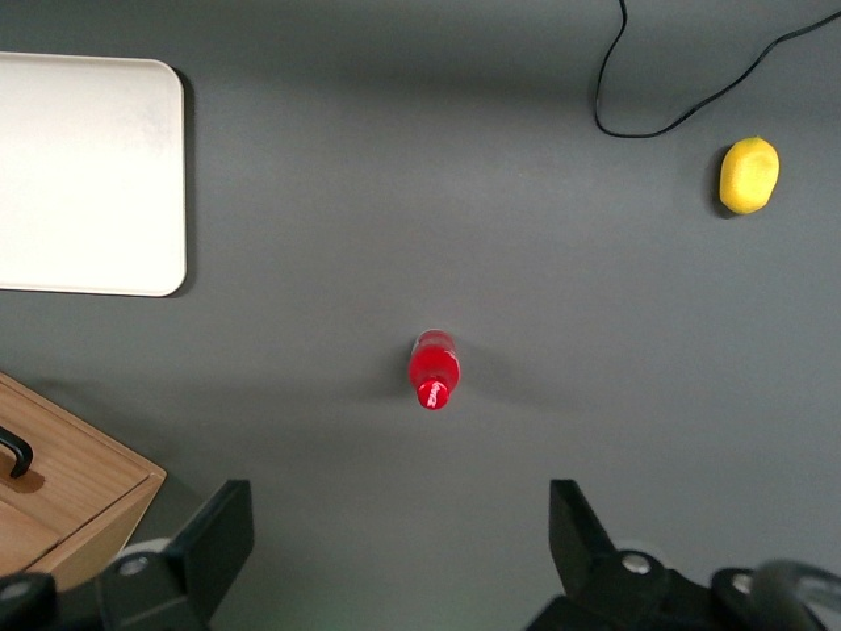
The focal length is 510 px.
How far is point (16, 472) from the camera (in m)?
0.50
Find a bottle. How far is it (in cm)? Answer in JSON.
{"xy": [434, 372], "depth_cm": 45.4}
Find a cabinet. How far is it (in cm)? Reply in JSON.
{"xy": [66, 493], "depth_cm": 51.8}
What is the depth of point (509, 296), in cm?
60.7
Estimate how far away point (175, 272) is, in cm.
60.5
